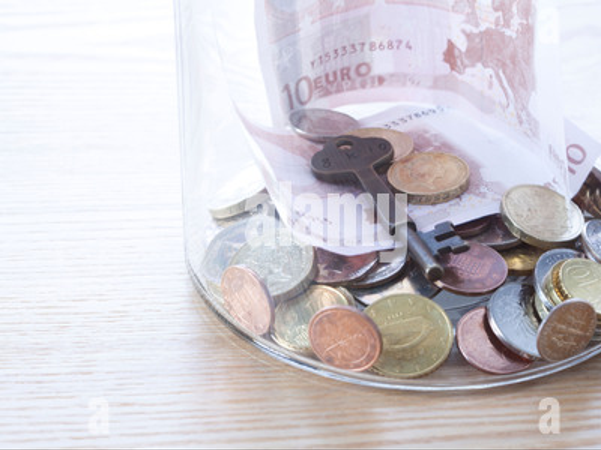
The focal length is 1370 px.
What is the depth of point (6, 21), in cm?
59.6
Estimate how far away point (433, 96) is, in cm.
46.0
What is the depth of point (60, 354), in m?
0.399
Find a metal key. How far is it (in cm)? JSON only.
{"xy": [370, 179], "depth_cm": 41.4}
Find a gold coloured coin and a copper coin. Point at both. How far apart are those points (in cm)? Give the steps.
Gold coloured coin: pixel (410, 336), depth ≈ 37.9 cm
Copper coin: pixel (486, 347), depth ≈ 38.1 cm
Gap across the image ≈ 2.1 cm
Depth gap = 38.1 − 37.9 = 0.2 cm
Distance = √(gap across the image² + depth gap²) = √(2.1² + 0.2²) = 2.1 cm
